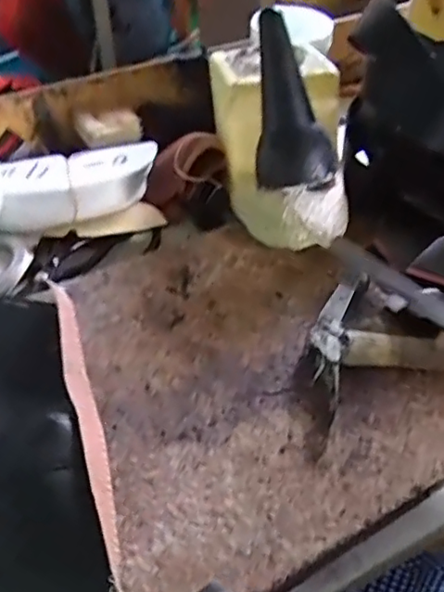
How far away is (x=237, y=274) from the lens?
526mm

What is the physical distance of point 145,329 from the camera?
48.0 centimetres

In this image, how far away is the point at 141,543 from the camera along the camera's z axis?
35.7 cm

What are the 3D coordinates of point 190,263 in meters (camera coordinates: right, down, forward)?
(-0.027, -0.027, 0.534)

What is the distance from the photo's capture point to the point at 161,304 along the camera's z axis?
0.500 m

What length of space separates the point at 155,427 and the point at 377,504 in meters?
0.159

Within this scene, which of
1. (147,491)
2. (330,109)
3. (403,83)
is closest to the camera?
(147,491)

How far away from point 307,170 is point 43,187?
0.818ft

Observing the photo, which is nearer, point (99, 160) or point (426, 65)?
point (426, 65)

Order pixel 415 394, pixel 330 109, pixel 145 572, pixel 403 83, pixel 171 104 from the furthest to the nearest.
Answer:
pixel 171 104
pixel 330 109
pixel 403 83
pixel 415 394
pixel 145 572

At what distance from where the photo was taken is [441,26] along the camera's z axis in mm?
646

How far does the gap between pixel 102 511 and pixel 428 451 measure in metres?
0.221

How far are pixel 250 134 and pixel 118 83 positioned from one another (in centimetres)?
25.8

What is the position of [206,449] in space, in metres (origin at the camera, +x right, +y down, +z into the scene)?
(-0.011, 0.105, 0.403)

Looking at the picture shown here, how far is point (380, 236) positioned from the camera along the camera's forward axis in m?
0.541

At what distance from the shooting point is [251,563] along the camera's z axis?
1.138ft

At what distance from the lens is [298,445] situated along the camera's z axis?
40.2cm

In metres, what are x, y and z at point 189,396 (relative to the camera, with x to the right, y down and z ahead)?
(-0.023, 0.073, 0.434)

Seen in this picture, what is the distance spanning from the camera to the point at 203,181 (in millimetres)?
609

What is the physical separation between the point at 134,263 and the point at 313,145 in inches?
7.27

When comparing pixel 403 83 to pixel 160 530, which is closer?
pixel 160 530

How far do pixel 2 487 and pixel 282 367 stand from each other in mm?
208

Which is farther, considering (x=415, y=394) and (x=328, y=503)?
(x=415, y=394)
